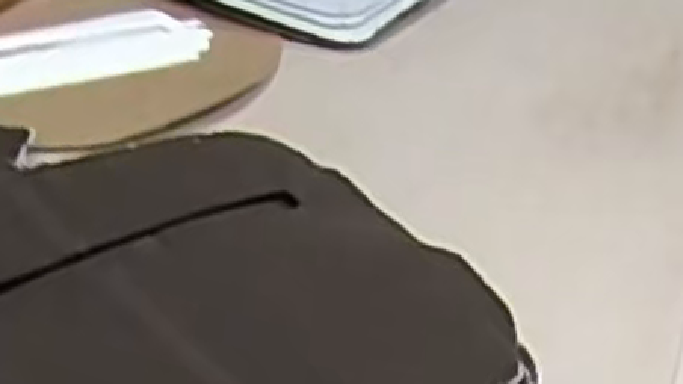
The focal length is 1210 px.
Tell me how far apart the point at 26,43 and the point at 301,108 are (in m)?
0.144

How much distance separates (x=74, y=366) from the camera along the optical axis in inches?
11.78

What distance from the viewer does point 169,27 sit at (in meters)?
0.637

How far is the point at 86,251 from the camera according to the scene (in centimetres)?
33.9

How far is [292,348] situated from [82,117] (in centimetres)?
23.4

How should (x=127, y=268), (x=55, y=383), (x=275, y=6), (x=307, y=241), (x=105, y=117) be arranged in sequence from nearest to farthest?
1. (x=55, y=383)
2. (x=127, y=268)
3. (x=307, y=241)
4. (x=105, y=117)
5. (x=275, y=6)

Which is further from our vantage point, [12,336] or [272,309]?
[272,309]

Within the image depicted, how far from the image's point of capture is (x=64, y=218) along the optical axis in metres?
0.343

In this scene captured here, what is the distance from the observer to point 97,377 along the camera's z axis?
298 millimetres

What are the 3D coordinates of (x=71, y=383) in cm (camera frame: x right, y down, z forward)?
(-6.6, 4.7, 29.5)

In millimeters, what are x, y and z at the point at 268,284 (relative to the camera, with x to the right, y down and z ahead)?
(-21, 27, 349)

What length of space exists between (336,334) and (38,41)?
326 millimetres

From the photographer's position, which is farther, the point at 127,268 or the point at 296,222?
the point at 296,222

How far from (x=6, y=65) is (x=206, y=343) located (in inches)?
11.70

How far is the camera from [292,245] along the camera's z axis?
37.2cm

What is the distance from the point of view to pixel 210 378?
0.310 m

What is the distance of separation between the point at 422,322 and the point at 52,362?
0.116 meters

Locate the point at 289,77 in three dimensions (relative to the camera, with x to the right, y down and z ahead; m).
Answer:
(-0.026, -0.057, 0.608)

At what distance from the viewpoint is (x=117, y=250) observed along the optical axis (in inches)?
13.30

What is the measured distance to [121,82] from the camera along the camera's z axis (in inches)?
21.99

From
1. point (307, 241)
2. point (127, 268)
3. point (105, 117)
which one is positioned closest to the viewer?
point (127, 268)

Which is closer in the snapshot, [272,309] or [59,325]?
[59,325]

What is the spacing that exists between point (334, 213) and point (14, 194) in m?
0.110
